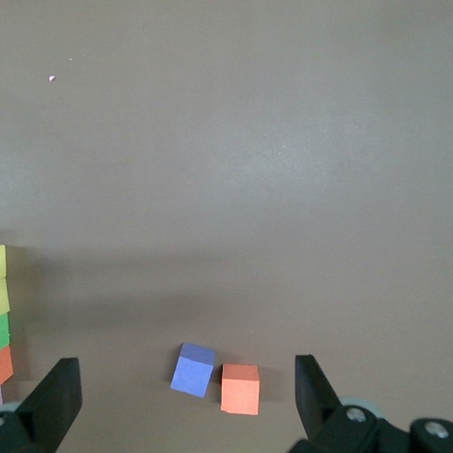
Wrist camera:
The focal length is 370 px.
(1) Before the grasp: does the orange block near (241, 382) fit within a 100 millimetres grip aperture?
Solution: yes
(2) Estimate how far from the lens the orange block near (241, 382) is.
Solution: 602 millimetres
